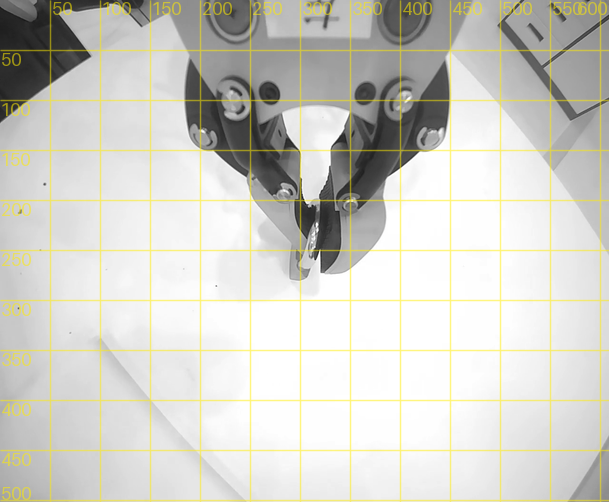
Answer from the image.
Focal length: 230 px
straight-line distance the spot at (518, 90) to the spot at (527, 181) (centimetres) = 168.9
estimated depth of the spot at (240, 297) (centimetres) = 16.4
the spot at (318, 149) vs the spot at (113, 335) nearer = spot at (113, 335)
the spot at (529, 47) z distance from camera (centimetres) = 119.7
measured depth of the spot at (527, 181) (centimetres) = 21.8
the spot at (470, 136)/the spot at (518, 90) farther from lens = spot at (518, 90)
